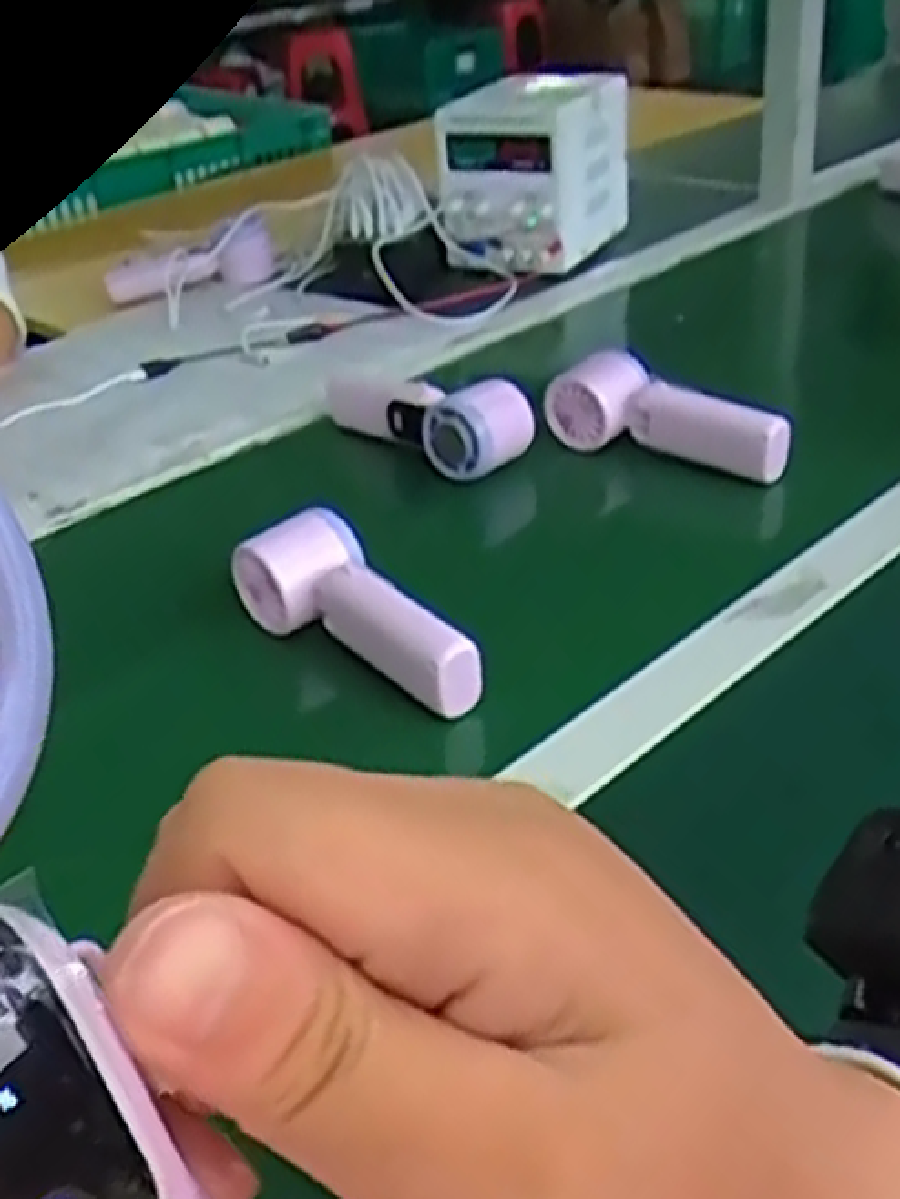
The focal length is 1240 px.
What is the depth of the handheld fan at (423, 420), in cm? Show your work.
Edges: (329, 416), (535, 420)
True size ≈ 14.6 cm
Size in the image = √((535 - 329)² + (420 - 416)²) = 206 px
Distance = focal length × true size / size in the image = 1240 × 14.6 / 206 = 87.9 cm
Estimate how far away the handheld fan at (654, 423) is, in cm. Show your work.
Edges: (544, 392), (791, 437)
True size ≈ 17.1 cm
Size in the image = √((791 - 544)² + (437 - 392)²) = 251 px
Distance = focal length × true size / size in the image = 1240 × 17.1 / 251 = 84.5 cm
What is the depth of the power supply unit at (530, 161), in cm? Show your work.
Edges: (533, 73), (533, 275)
True size ≈ 20.6 cm
Size in the image = 275 - 73 = 202 px
Distance = focal length × true size / size in the image = 1240 × 20.6 / 202 = 126.5 cm
